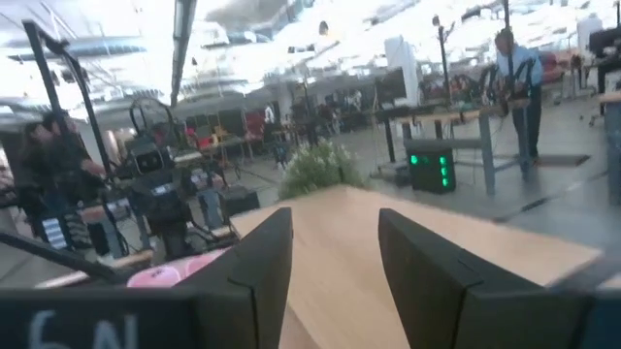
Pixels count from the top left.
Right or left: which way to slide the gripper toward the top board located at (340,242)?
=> right
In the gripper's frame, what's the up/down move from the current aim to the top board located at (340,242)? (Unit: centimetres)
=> down 10.9 cm
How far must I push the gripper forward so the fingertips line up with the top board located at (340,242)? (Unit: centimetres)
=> about 16.0 cm
